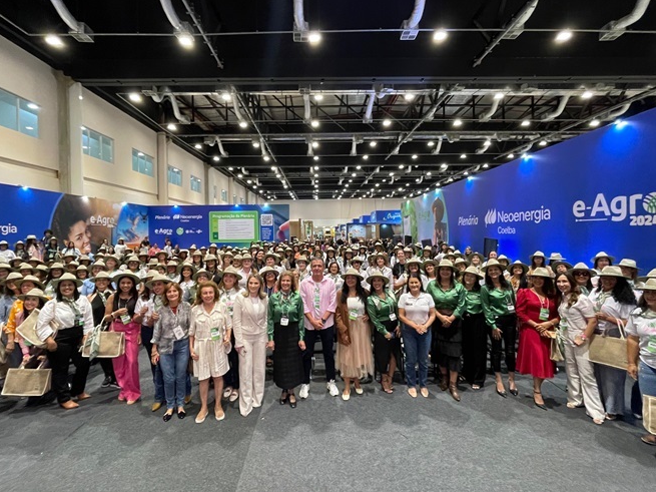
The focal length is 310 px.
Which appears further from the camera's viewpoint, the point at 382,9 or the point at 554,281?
the point at 382,9

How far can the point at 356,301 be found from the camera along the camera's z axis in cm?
402

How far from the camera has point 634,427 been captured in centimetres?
318

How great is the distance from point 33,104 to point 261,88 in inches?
250

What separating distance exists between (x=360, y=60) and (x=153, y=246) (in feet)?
35.6

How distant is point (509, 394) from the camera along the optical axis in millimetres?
3961

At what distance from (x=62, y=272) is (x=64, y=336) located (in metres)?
1.91

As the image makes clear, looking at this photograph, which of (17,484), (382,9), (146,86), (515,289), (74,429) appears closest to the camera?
(17,484)

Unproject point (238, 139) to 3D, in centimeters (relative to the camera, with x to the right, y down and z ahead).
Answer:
(-383, -453, 1364)

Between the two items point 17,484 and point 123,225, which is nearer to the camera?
point 17,484

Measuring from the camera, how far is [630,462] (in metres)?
2.69

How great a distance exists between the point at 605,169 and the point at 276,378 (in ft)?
21.2

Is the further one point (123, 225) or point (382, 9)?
point (123, 225)

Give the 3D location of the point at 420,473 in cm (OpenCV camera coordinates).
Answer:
(78, 193, 260)

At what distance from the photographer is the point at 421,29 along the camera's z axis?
5.88 m

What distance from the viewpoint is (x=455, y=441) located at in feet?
9.95

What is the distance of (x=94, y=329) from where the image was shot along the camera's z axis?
3.84 metres

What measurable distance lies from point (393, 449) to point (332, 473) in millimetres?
656

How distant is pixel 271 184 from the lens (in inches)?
1149

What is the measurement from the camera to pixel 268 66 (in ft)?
23.7

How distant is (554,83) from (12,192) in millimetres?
13861

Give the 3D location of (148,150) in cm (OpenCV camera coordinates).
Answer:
(-824, -435, 1462)

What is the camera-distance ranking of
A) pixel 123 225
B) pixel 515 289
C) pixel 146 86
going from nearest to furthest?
1. pixel 515 289
2. pixel 146 86
3. pixel 123 225
